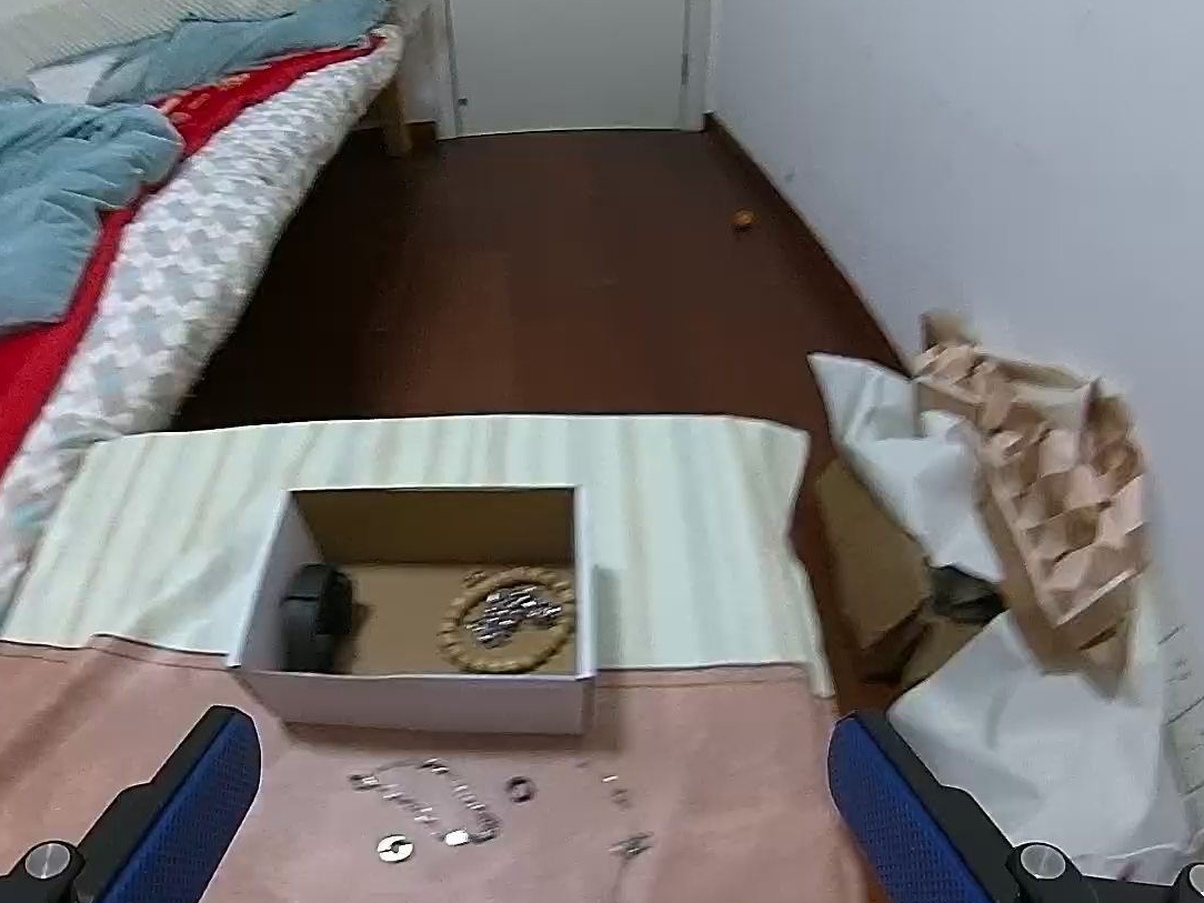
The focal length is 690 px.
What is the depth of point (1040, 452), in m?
0.652
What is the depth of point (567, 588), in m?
0.419
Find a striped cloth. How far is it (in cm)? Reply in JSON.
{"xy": [149, 541], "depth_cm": 46.0}
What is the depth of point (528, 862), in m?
0.320
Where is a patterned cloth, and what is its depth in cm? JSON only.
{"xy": [199, 241], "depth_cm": 74.5}
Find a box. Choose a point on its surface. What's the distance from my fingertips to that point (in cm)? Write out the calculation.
Where the fingertips would meet: at (548, 705), depth ≈ 12.9 cm
Box: at (409, 551), depth ≈ 43.1 cm
Ahead = object depth - fingertip depth = 43.1 - 12.9 = 30.2 cm
Right of the fingertips ≈ -8.6 cm
Down from the fingertips ≈ -1.4 cm
Straight-line distance = sqrt(ahead^2 + right^2 + down^2) = sqrt(30.2^2 + (-8.6)^2 + (-1.4)^2) = 31.4 cm
